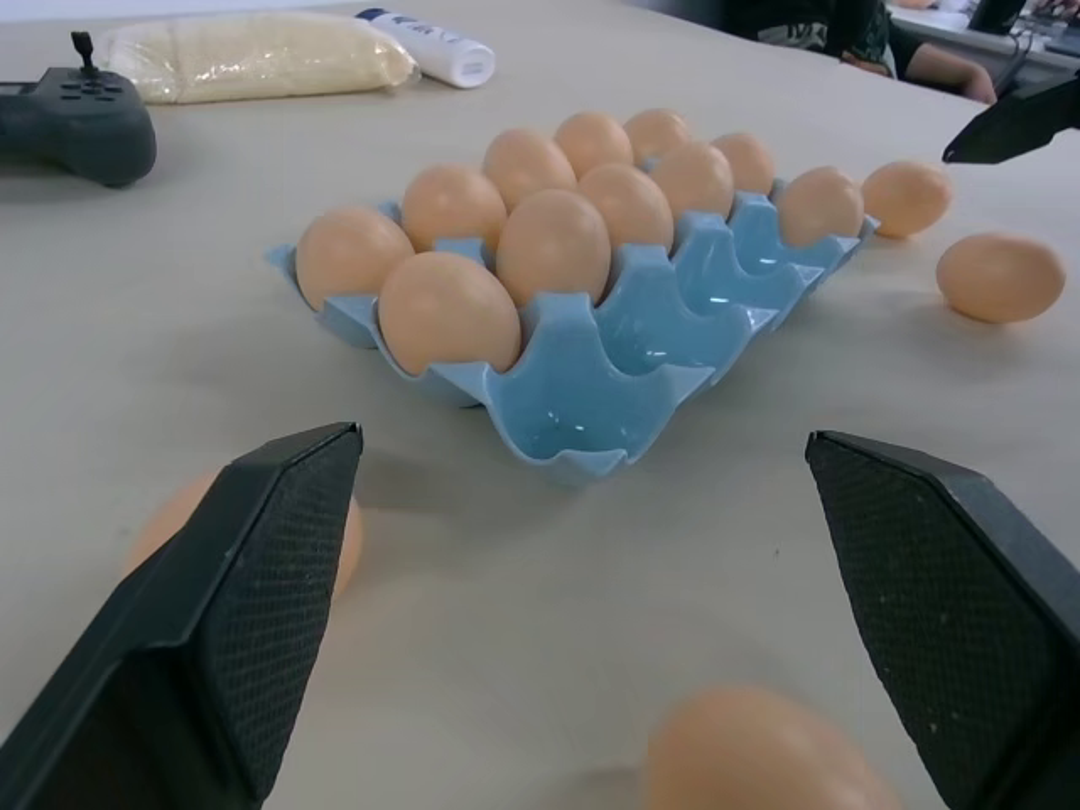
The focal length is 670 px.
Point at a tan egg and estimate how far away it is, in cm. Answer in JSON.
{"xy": [996, 277], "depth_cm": 27.7}
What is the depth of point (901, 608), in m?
0.077
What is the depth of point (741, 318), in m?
0.212
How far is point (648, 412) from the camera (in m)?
0.188
